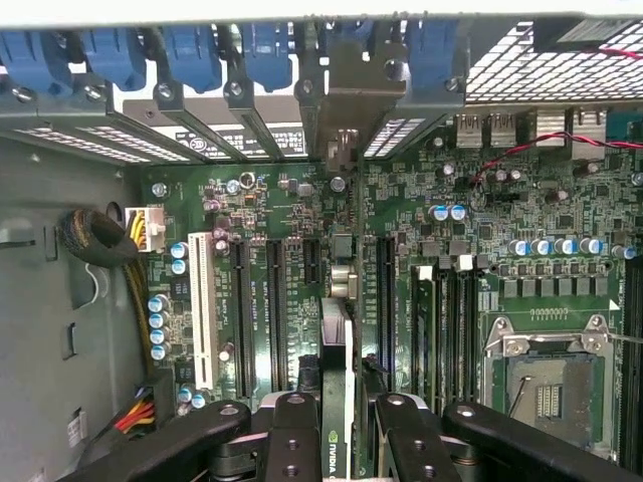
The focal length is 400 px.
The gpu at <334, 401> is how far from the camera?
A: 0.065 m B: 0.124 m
B

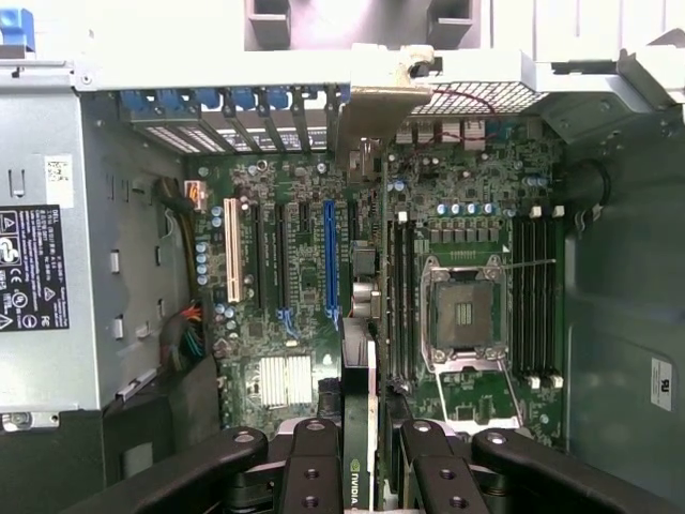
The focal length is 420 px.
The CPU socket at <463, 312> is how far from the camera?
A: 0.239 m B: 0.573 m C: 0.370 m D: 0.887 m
C

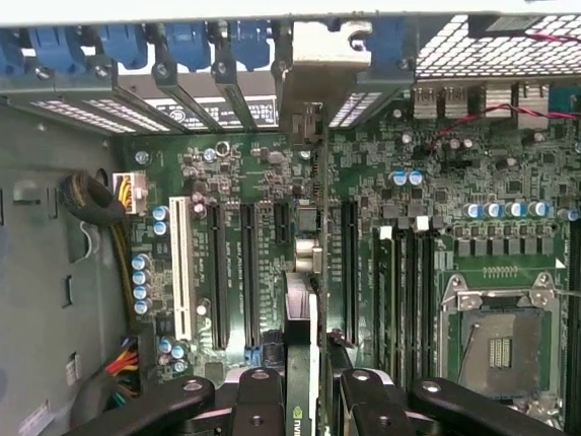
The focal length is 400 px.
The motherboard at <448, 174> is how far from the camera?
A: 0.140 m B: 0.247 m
B

